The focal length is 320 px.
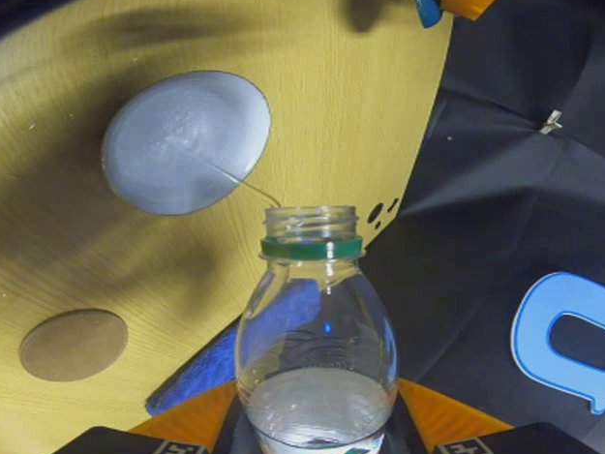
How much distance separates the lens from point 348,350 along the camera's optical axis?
0.094 metres

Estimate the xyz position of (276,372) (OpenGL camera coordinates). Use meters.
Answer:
(-0.009, -0.054, -0.095)

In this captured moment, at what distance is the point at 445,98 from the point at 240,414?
716mm

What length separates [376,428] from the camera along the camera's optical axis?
9.2 centimetres

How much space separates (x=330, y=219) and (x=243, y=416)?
0.089 meters

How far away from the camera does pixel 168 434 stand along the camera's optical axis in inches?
3.00

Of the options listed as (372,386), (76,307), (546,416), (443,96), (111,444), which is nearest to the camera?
(111,444)

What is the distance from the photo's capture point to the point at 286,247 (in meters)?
0.100

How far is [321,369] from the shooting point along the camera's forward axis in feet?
0.303

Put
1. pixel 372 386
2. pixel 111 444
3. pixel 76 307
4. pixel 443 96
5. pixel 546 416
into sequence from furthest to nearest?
pixel 443 96
pixel 546 416
pixel 76 307
pixel 372 386
pixel 111 444

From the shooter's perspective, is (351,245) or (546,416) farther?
(546,416)

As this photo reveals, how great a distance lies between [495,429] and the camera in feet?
0.232

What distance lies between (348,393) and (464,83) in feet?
2.360

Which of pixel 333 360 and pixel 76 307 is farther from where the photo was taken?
pixel 76 307

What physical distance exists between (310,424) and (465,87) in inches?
28.89

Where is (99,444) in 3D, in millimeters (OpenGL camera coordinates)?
(-62, -68, -57)

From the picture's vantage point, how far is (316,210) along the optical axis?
101 mm

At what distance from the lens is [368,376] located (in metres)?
0.093

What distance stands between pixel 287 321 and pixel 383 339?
0.034 meters

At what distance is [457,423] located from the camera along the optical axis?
8.0 cm

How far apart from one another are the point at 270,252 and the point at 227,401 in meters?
0.071

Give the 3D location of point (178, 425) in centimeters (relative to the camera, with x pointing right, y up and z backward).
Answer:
(-4.5, -7.5, -8.4)

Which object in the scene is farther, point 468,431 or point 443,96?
point 443,96
